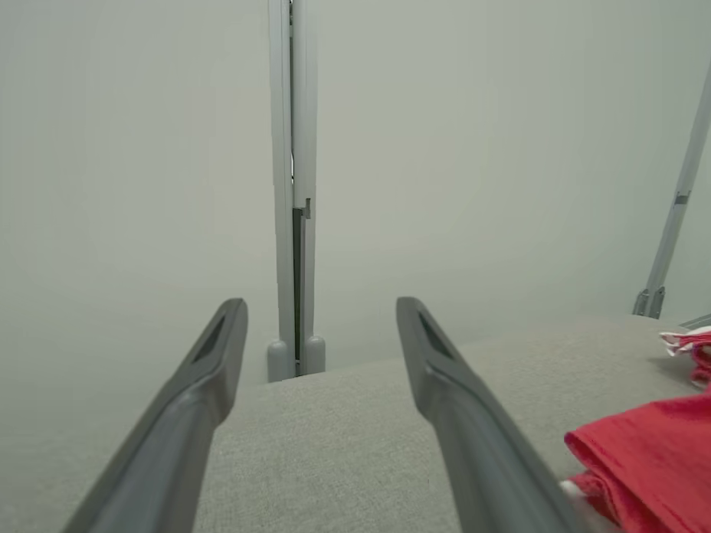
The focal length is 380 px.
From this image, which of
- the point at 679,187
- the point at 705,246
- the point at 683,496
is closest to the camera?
the point at 683,496

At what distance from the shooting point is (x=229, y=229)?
60.2 centimetres

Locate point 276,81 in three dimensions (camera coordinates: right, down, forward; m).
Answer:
(-0.119, -0.281, 0.571)

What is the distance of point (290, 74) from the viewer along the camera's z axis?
58.7cm

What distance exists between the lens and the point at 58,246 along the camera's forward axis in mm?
506

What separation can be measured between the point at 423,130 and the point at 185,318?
20.83 inches

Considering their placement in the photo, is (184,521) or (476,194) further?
(476,194)

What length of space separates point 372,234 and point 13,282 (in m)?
0.568

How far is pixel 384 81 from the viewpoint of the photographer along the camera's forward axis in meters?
0.636

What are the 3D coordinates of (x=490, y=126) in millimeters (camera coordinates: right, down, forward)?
(262, -269, 745)

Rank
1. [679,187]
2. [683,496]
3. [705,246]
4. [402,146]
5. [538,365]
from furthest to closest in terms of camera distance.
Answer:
[705,246], [679,187], [402,146], [538,365], [683,496]

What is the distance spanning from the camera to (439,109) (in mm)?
691

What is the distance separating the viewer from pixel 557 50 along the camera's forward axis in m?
0.757

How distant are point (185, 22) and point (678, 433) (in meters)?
0.666

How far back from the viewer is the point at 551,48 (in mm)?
750

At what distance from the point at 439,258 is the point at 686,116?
2.579 ft

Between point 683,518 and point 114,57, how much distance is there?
0.699 meters

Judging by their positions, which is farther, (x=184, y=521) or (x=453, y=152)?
(x=453, y=152)

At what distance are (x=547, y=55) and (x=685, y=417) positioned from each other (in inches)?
29.09

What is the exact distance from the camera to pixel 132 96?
497 millimetres

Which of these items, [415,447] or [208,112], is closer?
[415,447]

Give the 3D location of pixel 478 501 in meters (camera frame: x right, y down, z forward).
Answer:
(0.021, 0.039, 0.061)

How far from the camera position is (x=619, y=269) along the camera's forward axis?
104.7 centimetres
